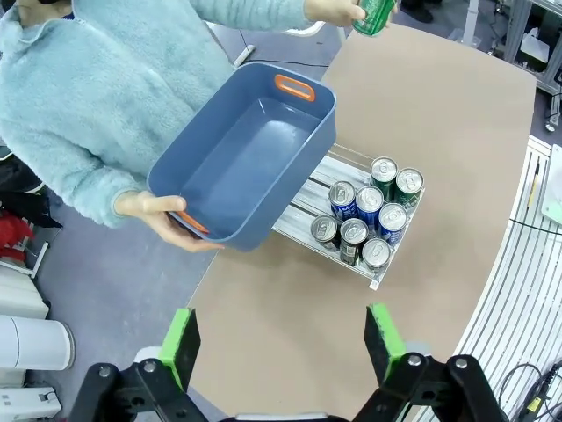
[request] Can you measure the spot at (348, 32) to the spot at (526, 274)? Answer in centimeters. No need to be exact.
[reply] 200
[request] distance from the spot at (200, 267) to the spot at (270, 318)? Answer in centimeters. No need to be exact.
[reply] 118
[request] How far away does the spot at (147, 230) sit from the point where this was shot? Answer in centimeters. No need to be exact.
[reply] 196
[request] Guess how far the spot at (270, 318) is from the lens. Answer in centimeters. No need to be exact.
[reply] 69
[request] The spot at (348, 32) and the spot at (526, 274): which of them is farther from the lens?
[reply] spot at (348, 32)
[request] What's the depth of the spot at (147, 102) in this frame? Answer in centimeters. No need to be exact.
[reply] 56
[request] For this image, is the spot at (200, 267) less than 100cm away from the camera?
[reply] No.
